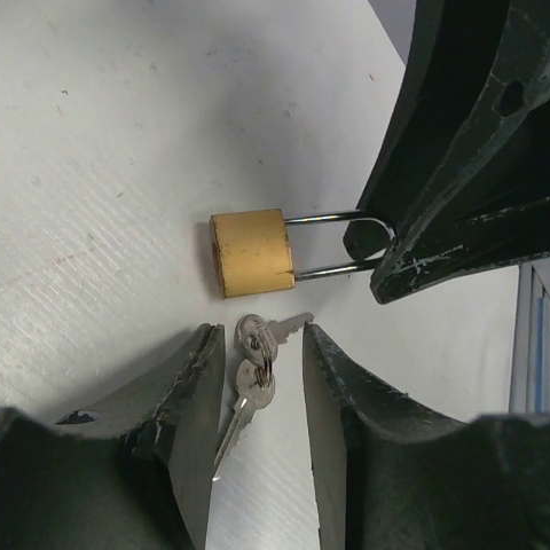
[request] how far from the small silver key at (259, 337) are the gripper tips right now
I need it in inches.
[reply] Around 0.7 inches to the small silver key at (259, 337).
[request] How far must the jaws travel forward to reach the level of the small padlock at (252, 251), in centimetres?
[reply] Around 2.5 centimetres to go.
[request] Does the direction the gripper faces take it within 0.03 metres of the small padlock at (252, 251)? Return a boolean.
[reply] True
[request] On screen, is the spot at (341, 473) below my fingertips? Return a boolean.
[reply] True.
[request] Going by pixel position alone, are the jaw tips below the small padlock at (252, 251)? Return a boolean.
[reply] True.
